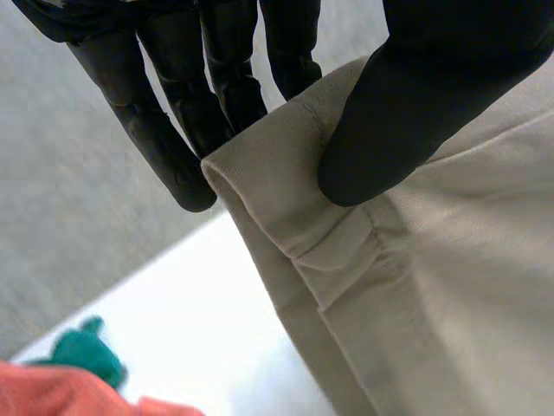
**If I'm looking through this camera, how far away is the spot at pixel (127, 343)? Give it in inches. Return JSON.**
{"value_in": 17.4}

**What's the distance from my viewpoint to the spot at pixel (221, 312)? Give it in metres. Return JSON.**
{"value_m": 0.396}

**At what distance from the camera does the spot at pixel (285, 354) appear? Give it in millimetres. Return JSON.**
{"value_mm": 290}

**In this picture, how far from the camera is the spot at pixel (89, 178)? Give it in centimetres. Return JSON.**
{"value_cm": 60.1}

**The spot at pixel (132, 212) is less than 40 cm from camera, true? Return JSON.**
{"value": false}

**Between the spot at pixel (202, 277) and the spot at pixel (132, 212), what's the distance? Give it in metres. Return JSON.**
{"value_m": 0.239}

